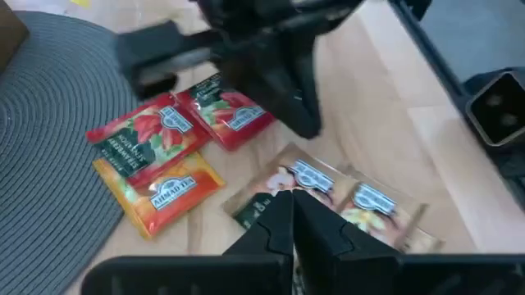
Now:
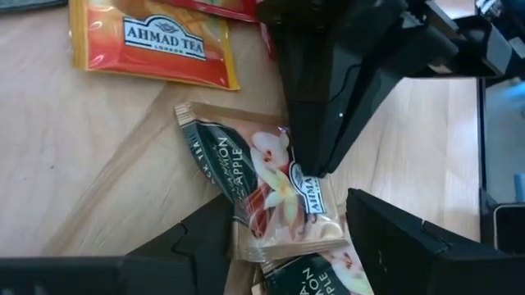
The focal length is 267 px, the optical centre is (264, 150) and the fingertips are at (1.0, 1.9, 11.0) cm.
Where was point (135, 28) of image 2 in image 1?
[156, 198]
